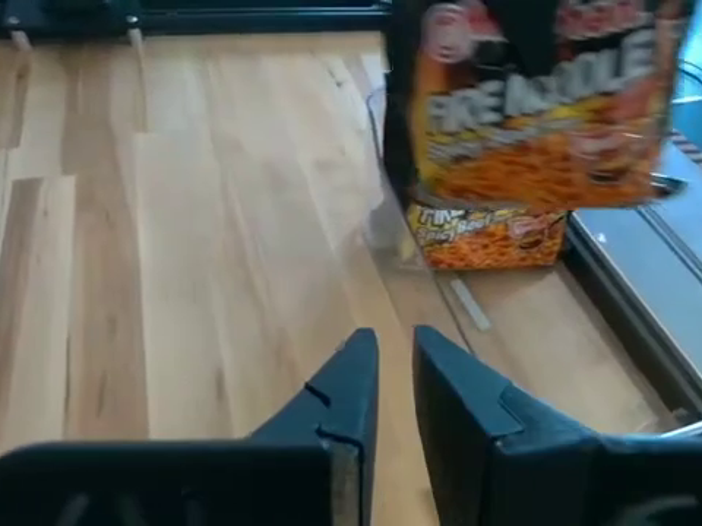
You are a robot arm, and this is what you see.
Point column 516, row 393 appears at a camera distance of 7.1 centimeters.
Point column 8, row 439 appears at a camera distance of 25.0 centimeters.
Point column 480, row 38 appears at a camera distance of 20.9 centimeters.
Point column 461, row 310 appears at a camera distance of 34.0 centimeters.
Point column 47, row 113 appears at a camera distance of 41.6 centimeters.
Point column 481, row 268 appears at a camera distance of 35.0 centimeters.
